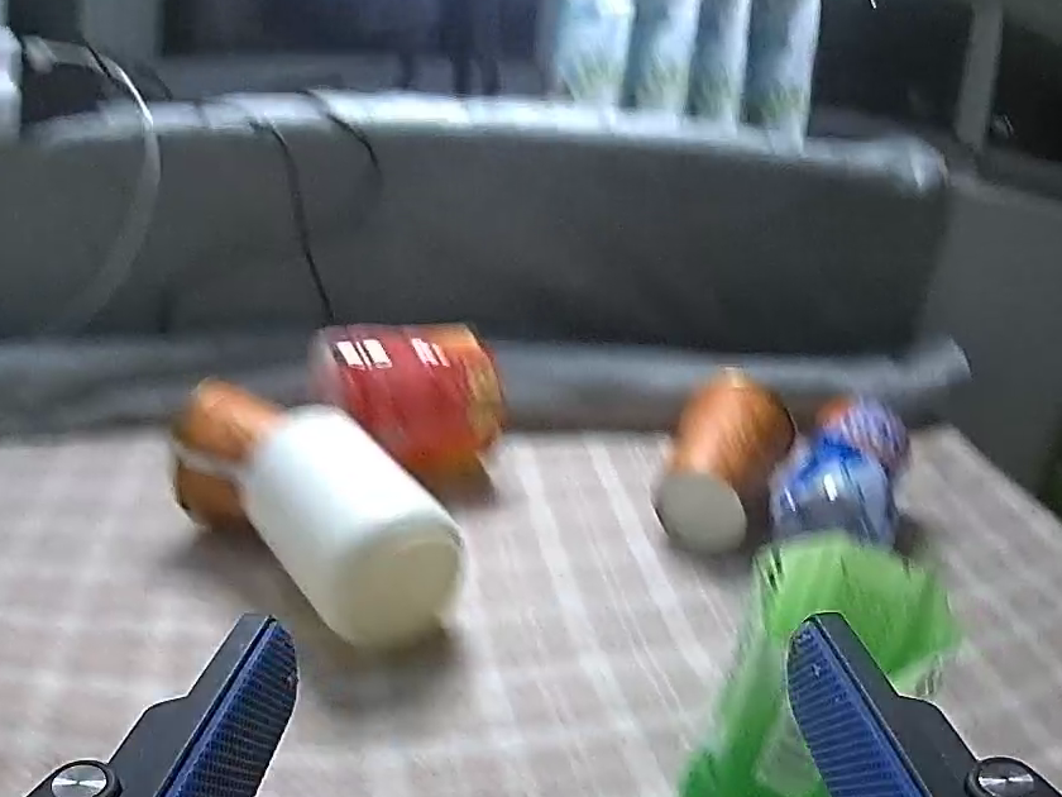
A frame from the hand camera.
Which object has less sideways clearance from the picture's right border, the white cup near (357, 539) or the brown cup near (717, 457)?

the brown cup

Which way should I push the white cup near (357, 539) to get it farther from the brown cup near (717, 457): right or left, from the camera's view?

left

